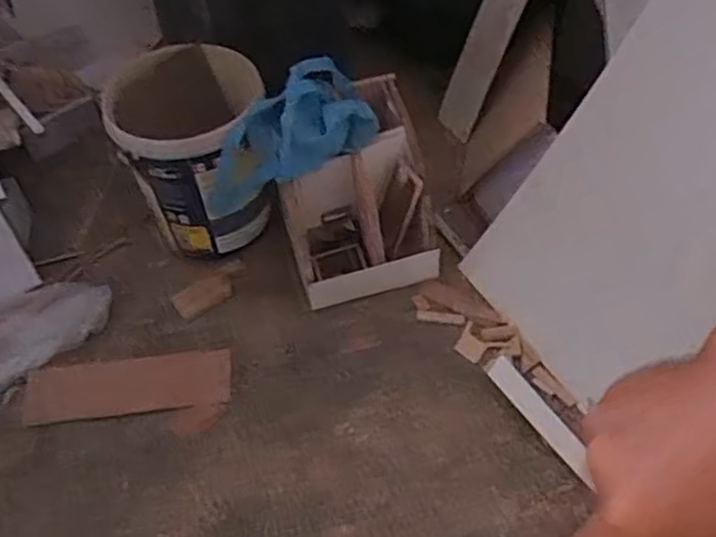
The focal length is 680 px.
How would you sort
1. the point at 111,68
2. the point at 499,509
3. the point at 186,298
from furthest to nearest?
1. the point at 111,68
2. the point at 186,298
3. the point at 499,509

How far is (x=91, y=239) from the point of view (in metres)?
1.556

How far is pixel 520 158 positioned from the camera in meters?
1.540

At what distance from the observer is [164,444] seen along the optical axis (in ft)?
4.095

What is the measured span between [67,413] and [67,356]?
12.8 centimetres

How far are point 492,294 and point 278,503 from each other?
1.980 ft

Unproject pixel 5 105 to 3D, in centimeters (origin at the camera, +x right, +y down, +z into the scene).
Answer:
(-75.9, -35.1, 146.2)

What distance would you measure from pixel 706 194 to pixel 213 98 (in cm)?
101.2

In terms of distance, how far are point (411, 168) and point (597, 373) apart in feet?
1.772

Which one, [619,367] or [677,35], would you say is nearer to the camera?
[677,35]

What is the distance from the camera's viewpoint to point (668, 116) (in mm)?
1257

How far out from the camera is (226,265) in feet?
4.912

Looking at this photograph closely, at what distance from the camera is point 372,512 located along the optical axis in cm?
116.6

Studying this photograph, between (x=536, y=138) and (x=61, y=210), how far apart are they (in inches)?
42.65

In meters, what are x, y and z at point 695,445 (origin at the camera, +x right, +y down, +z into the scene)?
(0.140, 0.074, 0.282)

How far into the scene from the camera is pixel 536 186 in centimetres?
137.9

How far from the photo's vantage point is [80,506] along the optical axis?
1.161m

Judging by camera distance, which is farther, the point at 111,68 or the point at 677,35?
the point at 111,68

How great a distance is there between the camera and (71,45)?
1.762 m

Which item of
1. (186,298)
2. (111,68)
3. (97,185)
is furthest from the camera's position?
(111,68)

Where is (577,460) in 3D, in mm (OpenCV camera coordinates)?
(381, 333, 1181)

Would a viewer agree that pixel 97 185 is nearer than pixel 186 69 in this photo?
No

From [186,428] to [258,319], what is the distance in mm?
269
